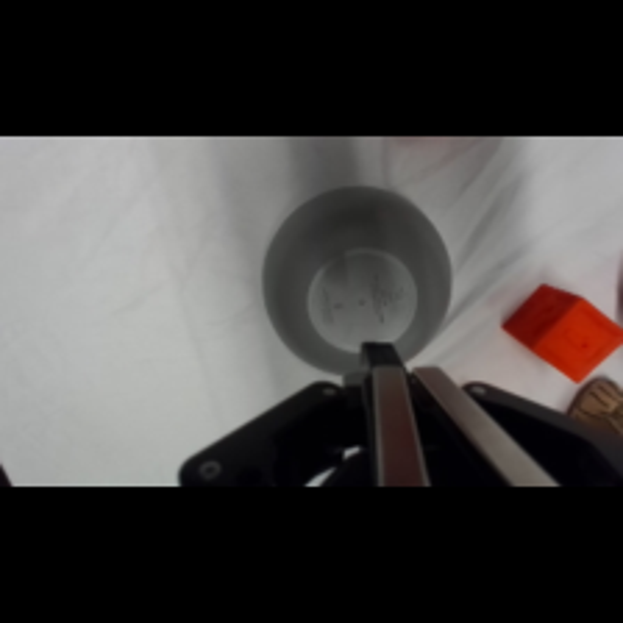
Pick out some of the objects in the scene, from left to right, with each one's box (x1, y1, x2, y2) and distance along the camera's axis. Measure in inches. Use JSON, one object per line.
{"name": "gray metal cup", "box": [264, 186, 451, 375], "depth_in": 10.1}
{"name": "orange cube", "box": [503, 286, 623, 381], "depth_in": 11.1}
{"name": "brown patterned object", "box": [567, 378, 623, 437], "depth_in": 13.3}

